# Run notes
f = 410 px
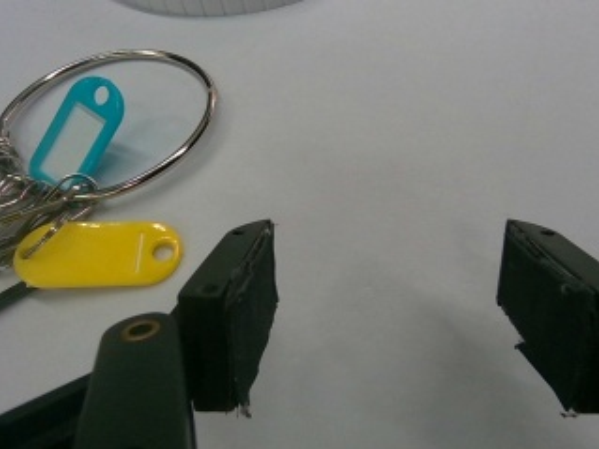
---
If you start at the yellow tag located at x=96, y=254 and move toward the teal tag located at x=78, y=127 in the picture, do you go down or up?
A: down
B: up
B: up
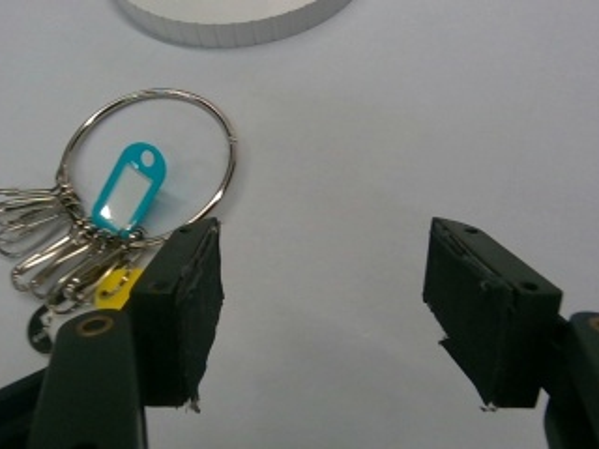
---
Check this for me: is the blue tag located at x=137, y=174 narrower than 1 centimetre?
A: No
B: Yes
A: No
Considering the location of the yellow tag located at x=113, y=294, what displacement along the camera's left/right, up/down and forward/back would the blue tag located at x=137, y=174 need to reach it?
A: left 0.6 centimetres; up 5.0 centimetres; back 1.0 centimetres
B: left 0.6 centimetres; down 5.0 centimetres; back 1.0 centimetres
B: left 0.6 centimetres; down 5.0 centimetres; back 1.0 centimetres
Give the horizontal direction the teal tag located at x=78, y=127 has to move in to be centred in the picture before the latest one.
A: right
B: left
A: right
